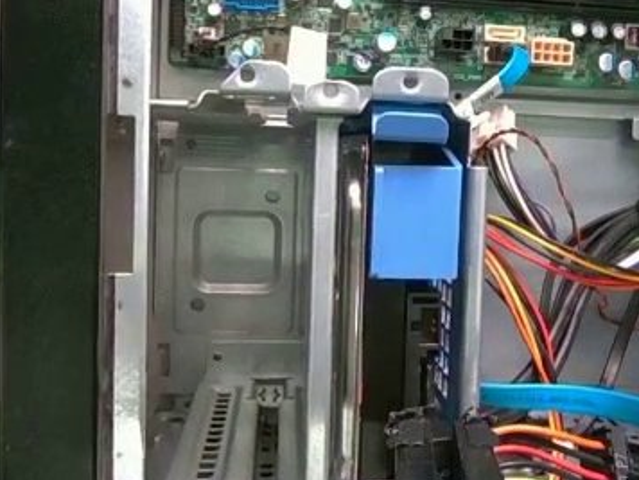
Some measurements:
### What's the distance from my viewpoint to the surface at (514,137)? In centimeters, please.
29.8 cm.

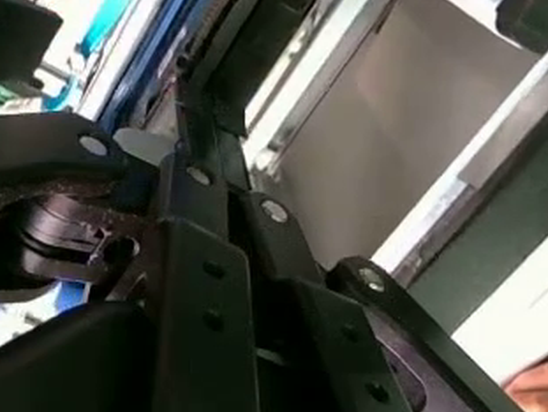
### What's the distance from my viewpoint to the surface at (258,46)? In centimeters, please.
15.4 cm.

